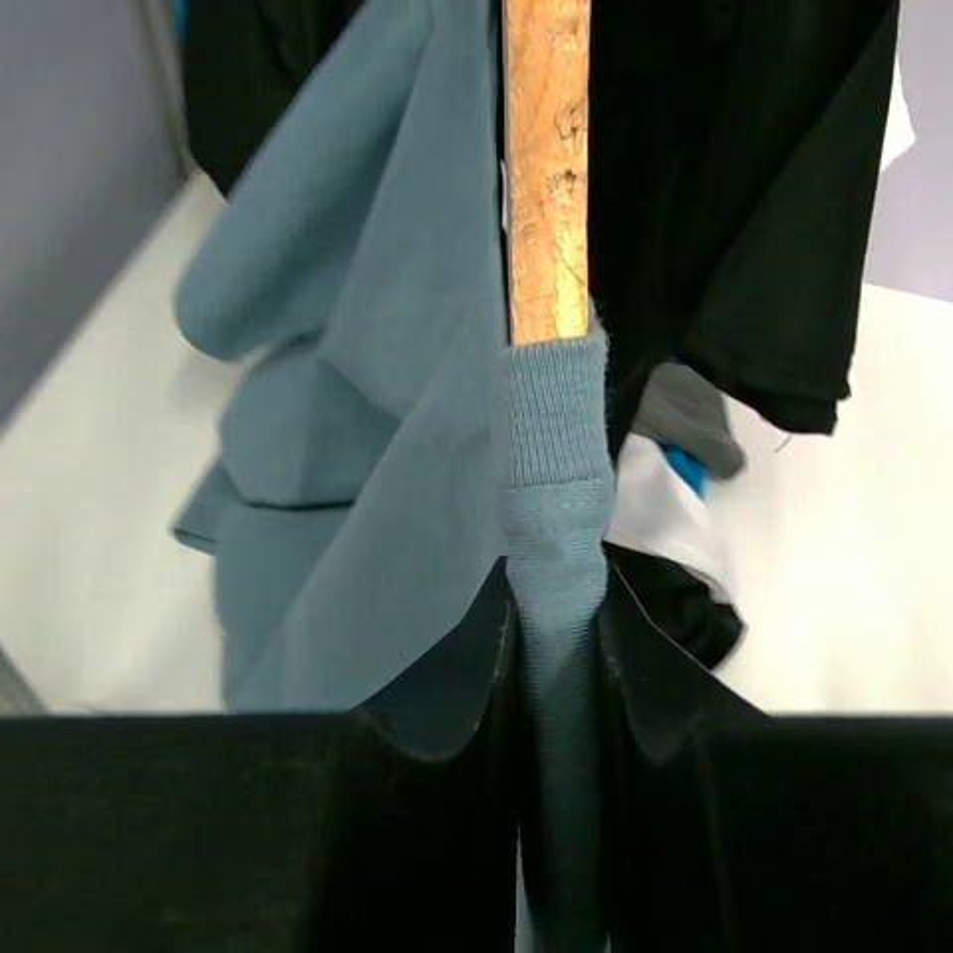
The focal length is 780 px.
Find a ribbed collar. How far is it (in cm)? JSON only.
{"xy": [556, 447], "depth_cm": 10.3}
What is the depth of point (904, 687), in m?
0.507
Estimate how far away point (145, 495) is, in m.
0.492
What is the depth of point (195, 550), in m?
0.476
